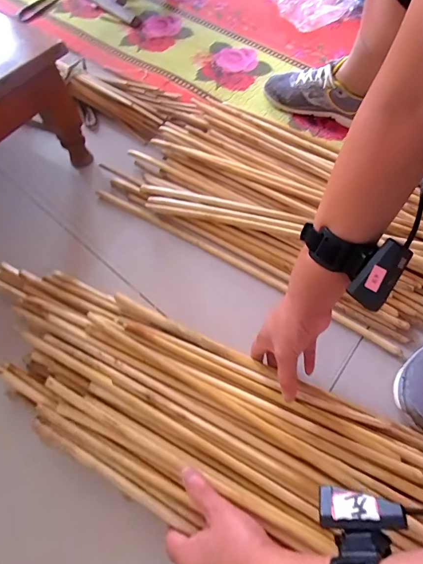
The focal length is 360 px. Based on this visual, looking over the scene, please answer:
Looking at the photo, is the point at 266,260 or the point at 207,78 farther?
the point at 207,78

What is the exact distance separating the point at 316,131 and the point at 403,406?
1.624ft

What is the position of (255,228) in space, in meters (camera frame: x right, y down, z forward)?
(0.072, -0.089, 0.562)

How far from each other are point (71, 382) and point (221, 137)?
436 millimetres

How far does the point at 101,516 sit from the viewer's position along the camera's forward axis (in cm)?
74.7

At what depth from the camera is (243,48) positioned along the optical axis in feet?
2.523

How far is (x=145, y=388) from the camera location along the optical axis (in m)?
0.472

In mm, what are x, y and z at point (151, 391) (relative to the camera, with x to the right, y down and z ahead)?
(-66, 120, 471)

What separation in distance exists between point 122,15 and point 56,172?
16.88 inches

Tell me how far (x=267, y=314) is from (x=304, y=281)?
17.0 cm

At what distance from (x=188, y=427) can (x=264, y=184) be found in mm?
359

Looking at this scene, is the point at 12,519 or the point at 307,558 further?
the point at 12,519

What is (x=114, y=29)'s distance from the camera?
31.41 inches

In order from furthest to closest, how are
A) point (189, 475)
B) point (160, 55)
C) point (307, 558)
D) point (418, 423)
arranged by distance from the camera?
1. point (160, 55)
2. point (418, 423)
3. point (189, 475)
4. point (307, 558)

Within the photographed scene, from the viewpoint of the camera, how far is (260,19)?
2.653 feet

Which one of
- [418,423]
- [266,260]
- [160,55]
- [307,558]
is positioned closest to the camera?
[307,558]

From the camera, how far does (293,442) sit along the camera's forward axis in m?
0.449

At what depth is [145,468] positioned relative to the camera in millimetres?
449

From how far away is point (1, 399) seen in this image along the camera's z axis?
2.340 feet

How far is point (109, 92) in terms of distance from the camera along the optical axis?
0.673 m

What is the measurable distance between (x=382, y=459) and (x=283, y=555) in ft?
0.523

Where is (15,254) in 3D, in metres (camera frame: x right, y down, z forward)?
(-0.305, -0.052, 0.610)

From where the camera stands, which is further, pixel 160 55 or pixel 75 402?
pixel 160 55
